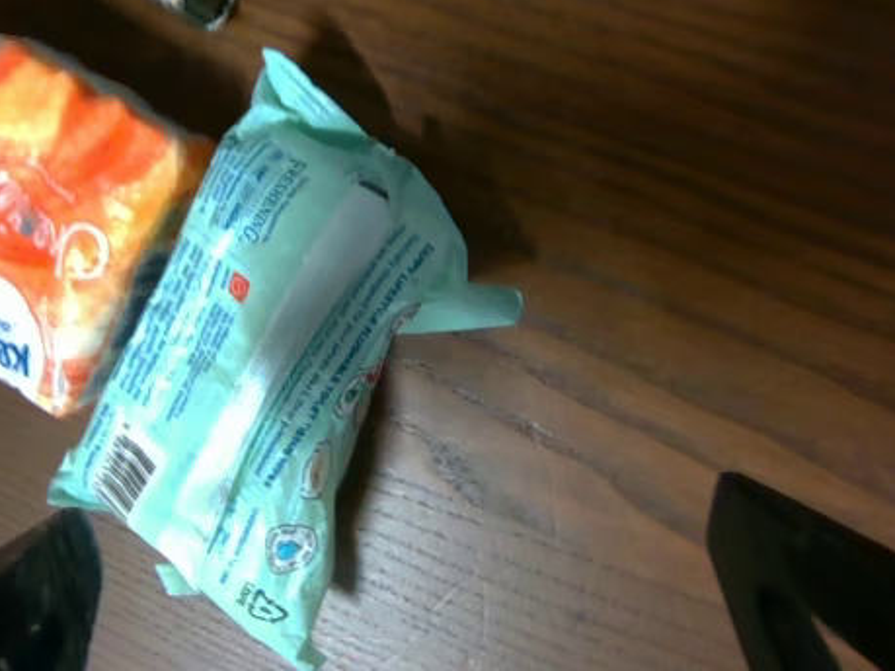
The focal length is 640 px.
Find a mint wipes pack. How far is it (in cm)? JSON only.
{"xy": [318, 264], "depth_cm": 12.5}
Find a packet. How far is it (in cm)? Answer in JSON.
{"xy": [75, 176], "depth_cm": 13.7}
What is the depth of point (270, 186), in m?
0.130
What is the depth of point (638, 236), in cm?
14.2
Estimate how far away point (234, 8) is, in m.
0.155
